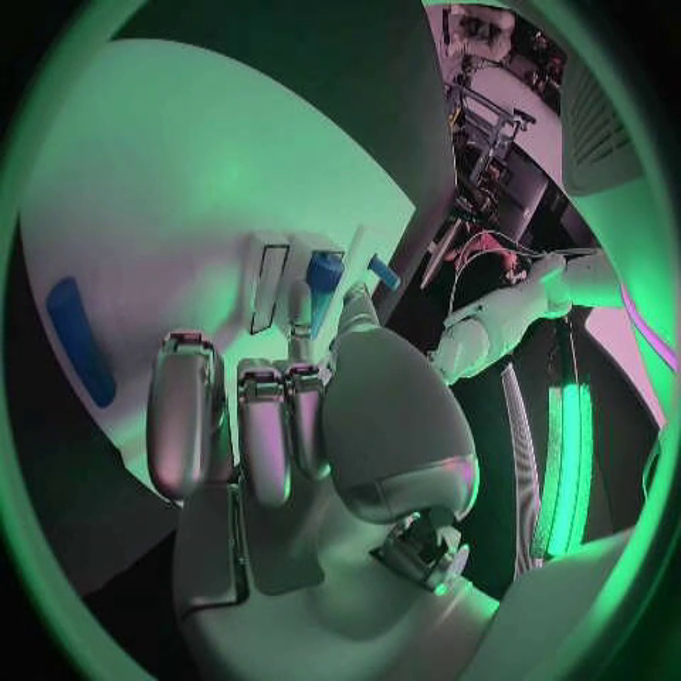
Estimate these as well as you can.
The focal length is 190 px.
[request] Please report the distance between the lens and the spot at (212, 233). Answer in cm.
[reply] 7.8 centimetres
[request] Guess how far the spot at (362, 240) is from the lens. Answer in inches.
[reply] 7.7 inches
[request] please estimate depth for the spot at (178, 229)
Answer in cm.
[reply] 6.3 centimetres
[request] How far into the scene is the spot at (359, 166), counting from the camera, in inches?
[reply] 5.0 inches
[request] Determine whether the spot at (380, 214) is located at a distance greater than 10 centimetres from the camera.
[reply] yes
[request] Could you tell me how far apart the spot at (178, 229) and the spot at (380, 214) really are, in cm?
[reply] 19.9 centimetres
